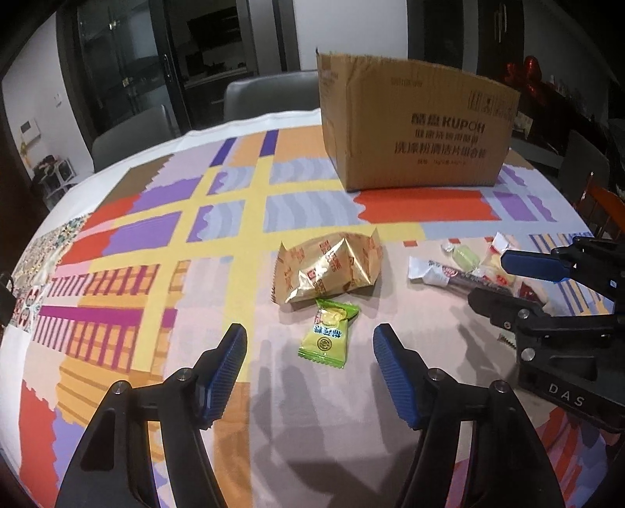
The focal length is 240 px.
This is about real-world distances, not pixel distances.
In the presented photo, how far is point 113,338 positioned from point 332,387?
0.206m

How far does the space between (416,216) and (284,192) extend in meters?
0.153

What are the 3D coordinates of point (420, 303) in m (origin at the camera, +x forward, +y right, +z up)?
(0.170, 0.085, -0.029)

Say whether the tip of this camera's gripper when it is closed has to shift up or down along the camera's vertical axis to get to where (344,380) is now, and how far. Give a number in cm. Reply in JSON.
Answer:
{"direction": "down", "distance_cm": 3.9}

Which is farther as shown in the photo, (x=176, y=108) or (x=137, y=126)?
(x=176, y=108)

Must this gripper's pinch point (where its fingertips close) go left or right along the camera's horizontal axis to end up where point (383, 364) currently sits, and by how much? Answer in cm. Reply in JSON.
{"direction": "right", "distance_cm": 3.4}

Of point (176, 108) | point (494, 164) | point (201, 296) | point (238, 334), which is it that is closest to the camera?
point (238, 334)

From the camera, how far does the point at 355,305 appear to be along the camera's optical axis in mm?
175

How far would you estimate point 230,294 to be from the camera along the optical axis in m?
0.191

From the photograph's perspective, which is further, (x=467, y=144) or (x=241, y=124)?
(x=241, y=124)

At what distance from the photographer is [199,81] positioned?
224.4cm

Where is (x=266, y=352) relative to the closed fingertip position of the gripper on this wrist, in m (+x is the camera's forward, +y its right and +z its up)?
(0.027, -0.030, -0.025)

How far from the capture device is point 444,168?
0.239 metres

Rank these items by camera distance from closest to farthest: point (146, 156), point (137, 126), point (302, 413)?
point (302, 413) < point (146, 156) < point (137, 126)

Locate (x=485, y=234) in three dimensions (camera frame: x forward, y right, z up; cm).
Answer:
(21.0, 19.2, 3.4)

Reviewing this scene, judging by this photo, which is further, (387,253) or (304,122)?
(304,122)

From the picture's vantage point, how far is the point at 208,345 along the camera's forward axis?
162 mm

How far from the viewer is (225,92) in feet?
1.621

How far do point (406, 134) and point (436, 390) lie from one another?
232 millimetres

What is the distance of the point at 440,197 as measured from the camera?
0.252m

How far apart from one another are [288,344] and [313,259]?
0.061 meters

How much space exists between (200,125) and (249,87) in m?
3.010

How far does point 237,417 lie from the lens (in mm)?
128

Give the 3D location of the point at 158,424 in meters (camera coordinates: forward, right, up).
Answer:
(0.121, -0.111, -0.116)

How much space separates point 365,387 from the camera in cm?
13.7

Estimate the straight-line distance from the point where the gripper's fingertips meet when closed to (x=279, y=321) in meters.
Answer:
0.047

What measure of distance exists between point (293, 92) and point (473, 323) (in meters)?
0.644
